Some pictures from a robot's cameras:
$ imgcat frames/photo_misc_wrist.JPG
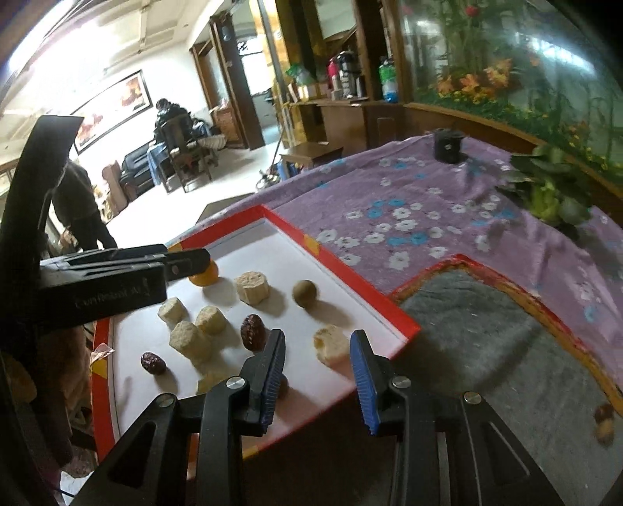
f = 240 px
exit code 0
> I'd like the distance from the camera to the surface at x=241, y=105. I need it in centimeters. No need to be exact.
275 cm
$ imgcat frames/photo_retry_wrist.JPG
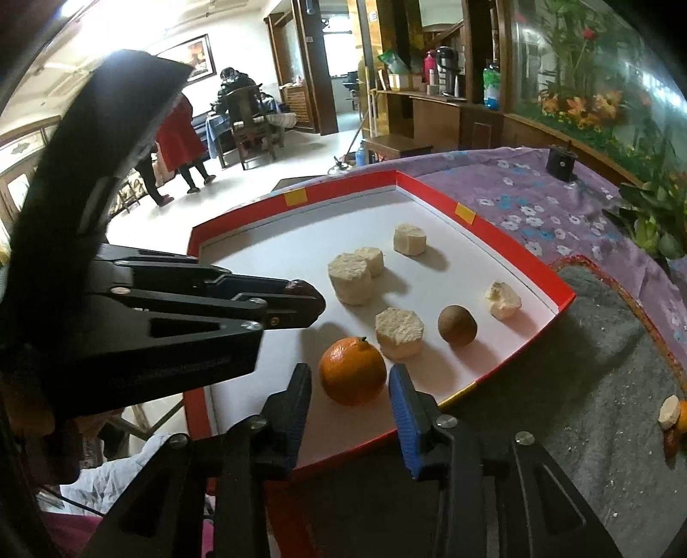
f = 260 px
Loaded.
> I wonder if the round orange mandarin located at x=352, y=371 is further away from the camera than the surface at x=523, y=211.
no
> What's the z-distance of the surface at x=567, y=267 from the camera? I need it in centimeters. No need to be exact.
19 cm
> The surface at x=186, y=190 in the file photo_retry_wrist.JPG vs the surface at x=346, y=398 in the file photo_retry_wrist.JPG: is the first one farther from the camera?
yes
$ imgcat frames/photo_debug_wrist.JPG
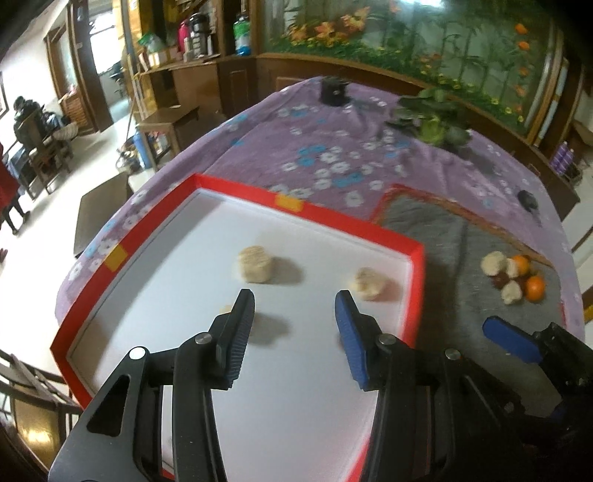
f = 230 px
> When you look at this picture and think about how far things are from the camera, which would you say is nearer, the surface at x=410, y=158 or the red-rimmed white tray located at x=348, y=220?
the red-rimmed white tray located at x=348, y=220
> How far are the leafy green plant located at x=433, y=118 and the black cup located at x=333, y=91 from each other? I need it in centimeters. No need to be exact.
22 cm
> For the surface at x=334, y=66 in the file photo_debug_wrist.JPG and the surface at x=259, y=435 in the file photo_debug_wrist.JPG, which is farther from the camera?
the surface at x=334, y=66 in the file photo_debug_wrist.JPG
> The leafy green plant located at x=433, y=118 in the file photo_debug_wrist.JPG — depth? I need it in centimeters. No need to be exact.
32 cm
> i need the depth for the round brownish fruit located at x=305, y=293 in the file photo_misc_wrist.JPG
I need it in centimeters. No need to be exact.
19 cm
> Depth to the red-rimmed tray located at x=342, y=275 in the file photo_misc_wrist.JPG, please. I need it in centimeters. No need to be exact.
20 cm
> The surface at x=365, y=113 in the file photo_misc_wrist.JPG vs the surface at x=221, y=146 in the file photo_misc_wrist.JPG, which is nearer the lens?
the surface at x=365, y=113 in the file photo_misc_wrist.JPG
